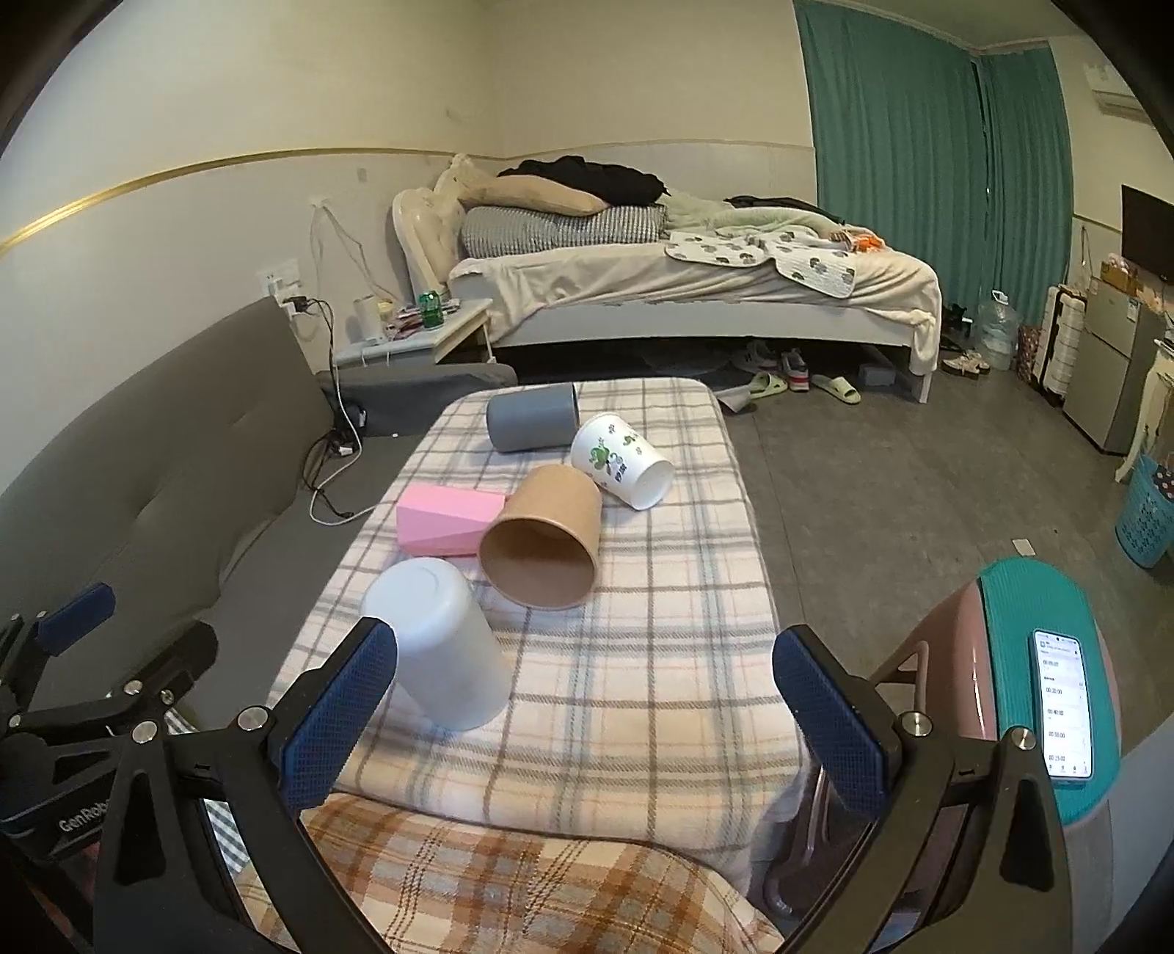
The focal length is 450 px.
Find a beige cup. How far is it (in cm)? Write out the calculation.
Pixel: (540, 551)
Opposite edges: (535, 607), (543, 466)
Size in pixels = sqrt((543 - 535)^2 + (607 - 466)^2) = 141 px
Real size: about 11.0 cm
Distance from the camera = focal length * real size / size in pixels = 450 * 11.0 / 141 = 35.1 cm
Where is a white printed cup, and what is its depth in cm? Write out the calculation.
Pixel: (609, 452)
Opposite edges: (579, 428), (665, 494)
Size in pixels = sqrt((665 - 579)^2 + (494 - 428)^2) = 108 px
Real size: about 10.1 cm
Distance from the camera = focal length * real size / size in pixels = 450 * 10.1 / 108 = 42.1 cm
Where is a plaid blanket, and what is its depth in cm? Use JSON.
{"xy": [646, 720], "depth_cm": 25.4}
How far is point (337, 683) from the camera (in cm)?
7.6
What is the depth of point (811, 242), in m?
1.405
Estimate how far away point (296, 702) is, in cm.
6.6
